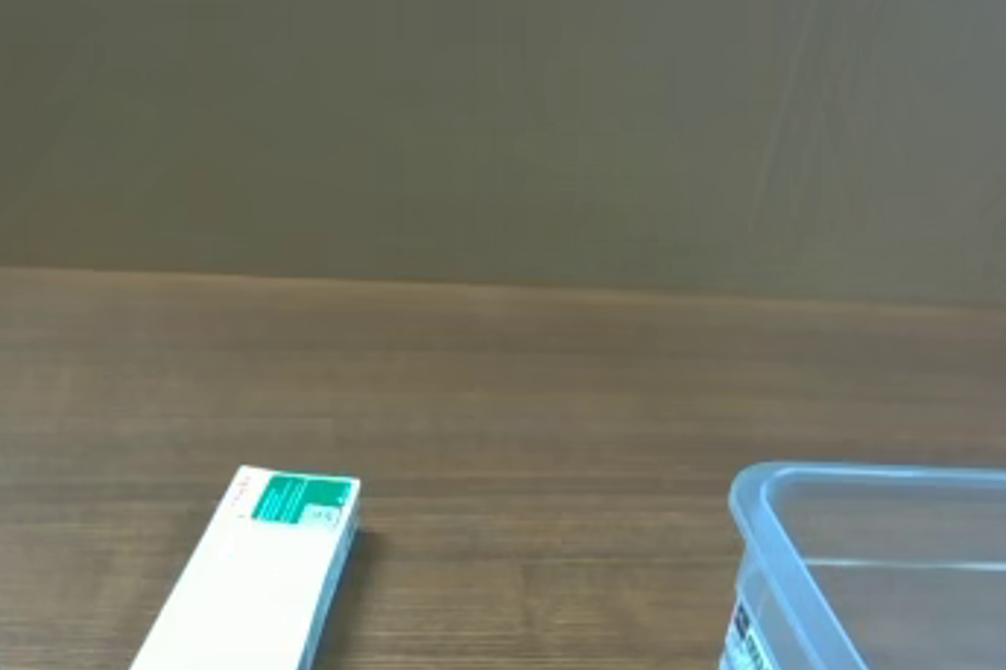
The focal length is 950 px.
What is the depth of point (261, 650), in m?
0.301
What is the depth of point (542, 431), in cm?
47.3
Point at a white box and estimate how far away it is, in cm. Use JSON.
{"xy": [229, 650], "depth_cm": 30.1}
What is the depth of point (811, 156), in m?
0.587
